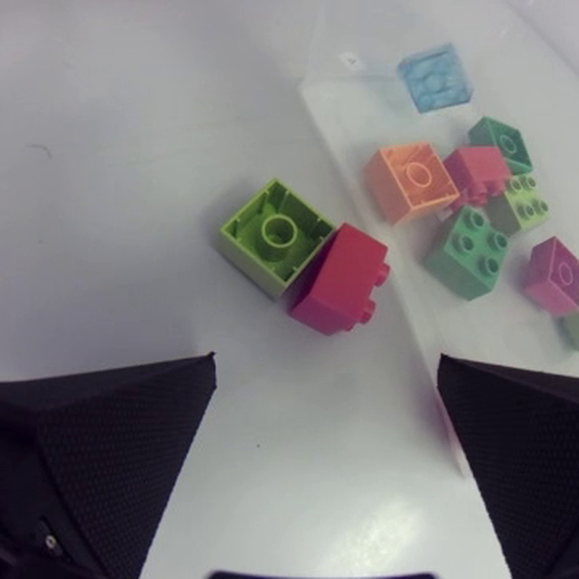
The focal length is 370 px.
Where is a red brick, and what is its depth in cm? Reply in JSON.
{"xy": [338, 277], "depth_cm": 12.3}
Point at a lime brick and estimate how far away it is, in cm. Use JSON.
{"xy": [274, 234], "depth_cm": 14.1}
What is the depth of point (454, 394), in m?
0.094
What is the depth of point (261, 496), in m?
0.119
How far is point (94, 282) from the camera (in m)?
0.123
